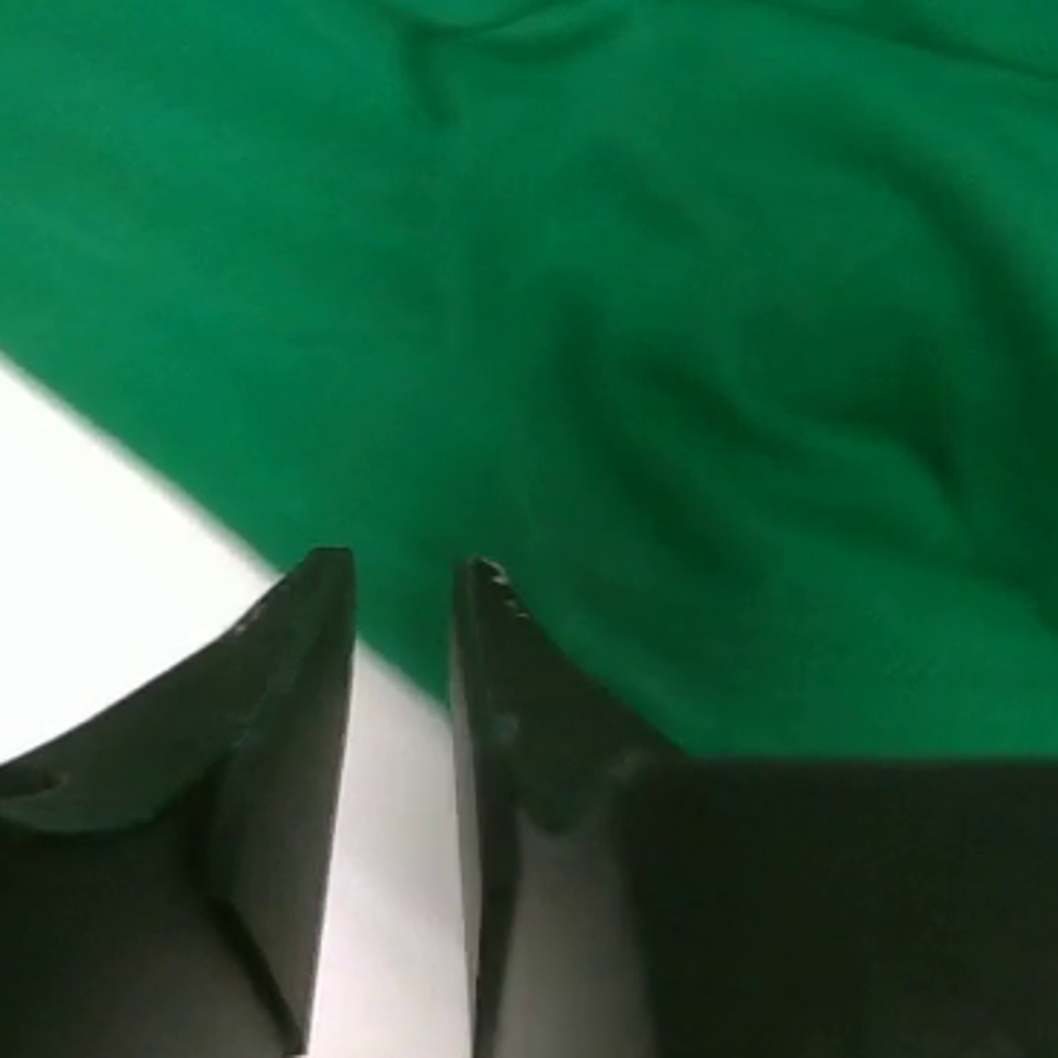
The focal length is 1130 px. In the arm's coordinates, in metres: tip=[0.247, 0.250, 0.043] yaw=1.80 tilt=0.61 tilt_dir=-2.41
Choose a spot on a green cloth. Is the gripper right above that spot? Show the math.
Green cloth: pixel (769, 202)
Where the gripper would land: (461, 510)
Gap right in the image: about 0.041 m
Gap up in the image: about 0.050 m
Image right, in the arm's axes = (cos(yaw), sin(yaw)) = (cos(1.80), sin(1.80)) = (-0.227, 0.974)
Image up, in the arm's axes = (-sin(yaw), cos(yaw)) = (-0.974, -0.227)
Move = gap right * image right + gap up * image up = 0.041 * (-0.227, 0.974) + 0.050 * (-0.974, -0.227) = (-0.058, 0.029) m
New position = tip + move = (0.247, 0.250) + (-0.058, 0.029) = (0.189, 0.279) m
Distance to move = sqrt((-0.058)^2 + 0.029^2) = 0.065 m
Lined up (within 0.02 m)? 0.065 >= 0.02, so no
